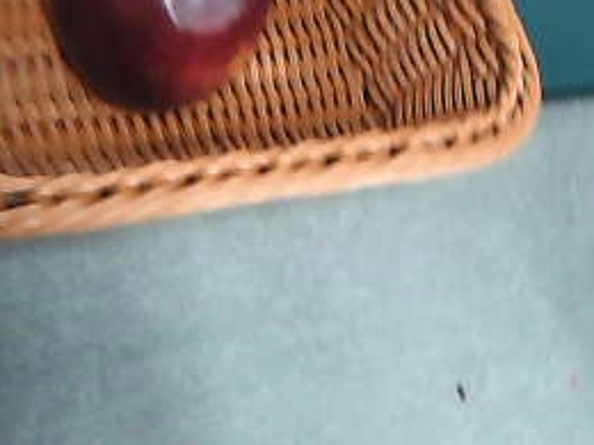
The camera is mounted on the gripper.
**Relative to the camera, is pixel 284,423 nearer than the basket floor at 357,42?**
Yep.

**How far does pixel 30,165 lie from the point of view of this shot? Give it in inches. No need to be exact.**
About 13 in.

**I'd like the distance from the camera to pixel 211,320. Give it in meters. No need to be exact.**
About 0.33 m.

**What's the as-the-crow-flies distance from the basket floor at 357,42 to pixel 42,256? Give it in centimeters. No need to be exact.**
About 13 cm.

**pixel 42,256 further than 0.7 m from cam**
Nope.

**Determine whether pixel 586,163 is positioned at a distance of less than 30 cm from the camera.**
Nope.

